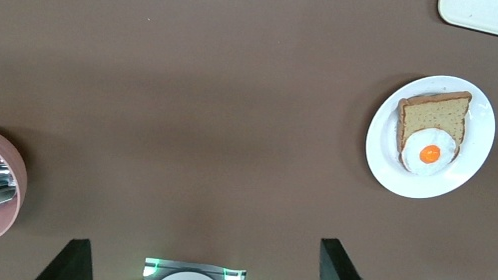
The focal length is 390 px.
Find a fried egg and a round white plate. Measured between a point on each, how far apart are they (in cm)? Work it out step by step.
Fried egg: at (429, 148), depth ≈ 65.5 cm
Round white plate: at (382, 155), depth ≈ 67.7 cm
Difference across the image ≈ 7.3 cm
Depth difference = 67.7 - 65.5 = 2.2 cm
Distance = √(difference across the image² + depth difference²) = √(7.3² + 2.2²) = 7.6 cm
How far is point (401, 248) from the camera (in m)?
0.751
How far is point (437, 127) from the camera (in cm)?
61.5
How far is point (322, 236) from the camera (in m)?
0.734
